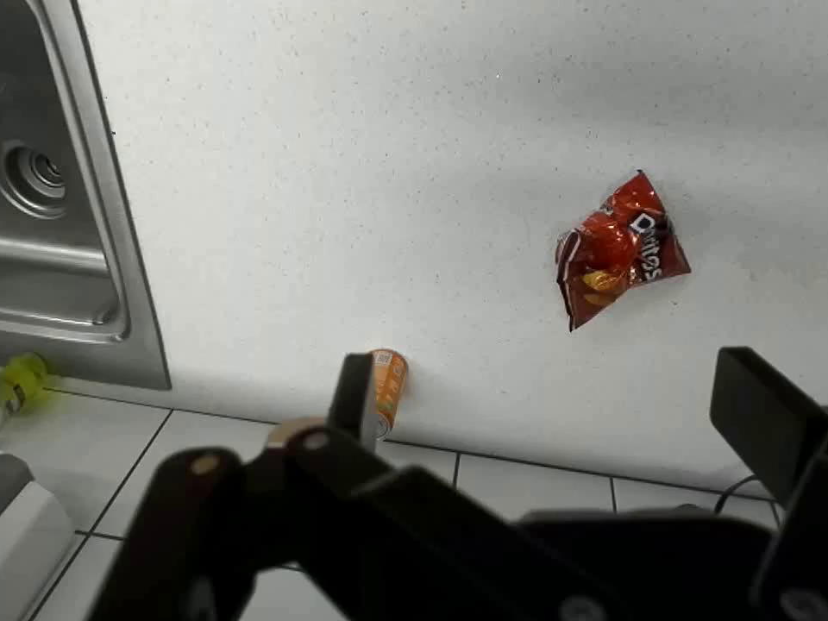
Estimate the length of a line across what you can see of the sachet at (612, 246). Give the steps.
Actual span ~ 11.6 cm
Opposite edges: (556, 275), (669, 218)
Apparent span = sqrt((669 - 556)**2 + (275 - 218)**2) = 127 px
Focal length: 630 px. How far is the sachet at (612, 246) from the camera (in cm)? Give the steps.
Depth = focal length * actual span / apparent span = 630 * 11.6 / 127 = 57.5 cm
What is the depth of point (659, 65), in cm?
52.5
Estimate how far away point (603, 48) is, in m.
0.526
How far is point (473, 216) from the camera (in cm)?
63.4
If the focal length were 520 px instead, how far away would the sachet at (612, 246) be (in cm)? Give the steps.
Depth = focal length * actual span / apparent span = 520 * 11.6 / 127 = 47.5 cm
